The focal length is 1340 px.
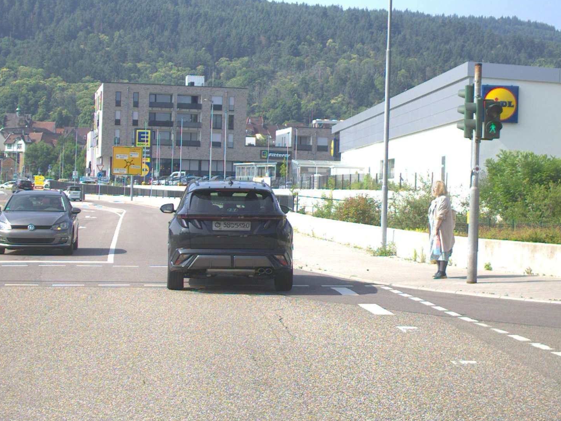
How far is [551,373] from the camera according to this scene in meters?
11.5

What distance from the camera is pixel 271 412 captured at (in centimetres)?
925

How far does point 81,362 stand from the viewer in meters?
11.8

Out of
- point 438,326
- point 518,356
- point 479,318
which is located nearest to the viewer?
point 518,356

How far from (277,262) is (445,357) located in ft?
22.2

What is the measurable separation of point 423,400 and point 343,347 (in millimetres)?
3072

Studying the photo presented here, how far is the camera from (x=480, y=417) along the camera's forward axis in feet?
30.7

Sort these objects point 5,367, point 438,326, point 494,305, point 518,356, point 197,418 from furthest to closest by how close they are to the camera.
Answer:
1. point 494,305
2. point 438,326
3. point 518,356
4. point 5,367
5. point 197,418

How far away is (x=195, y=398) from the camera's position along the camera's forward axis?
9.76 m

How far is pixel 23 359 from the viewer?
11.8 m

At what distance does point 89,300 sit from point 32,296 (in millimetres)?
890

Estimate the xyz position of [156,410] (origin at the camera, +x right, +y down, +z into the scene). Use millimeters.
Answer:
(-855, 1365, 9192)

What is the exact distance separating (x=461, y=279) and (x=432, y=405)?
1283cm

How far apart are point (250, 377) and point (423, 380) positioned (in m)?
1.41

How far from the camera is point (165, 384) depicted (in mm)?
10482

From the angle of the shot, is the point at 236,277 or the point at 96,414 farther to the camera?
the point at 236,277

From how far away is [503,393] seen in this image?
10.4m

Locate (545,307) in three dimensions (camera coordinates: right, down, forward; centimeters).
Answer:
(352, 127, 1783)

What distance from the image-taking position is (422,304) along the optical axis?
18.1 metres

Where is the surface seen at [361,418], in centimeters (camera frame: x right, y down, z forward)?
(55, 141, 915)

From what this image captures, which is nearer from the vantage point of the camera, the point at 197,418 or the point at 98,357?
the point at 197,418

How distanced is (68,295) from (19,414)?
373 inches

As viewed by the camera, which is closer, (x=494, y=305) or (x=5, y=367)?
(x=5, y=367)
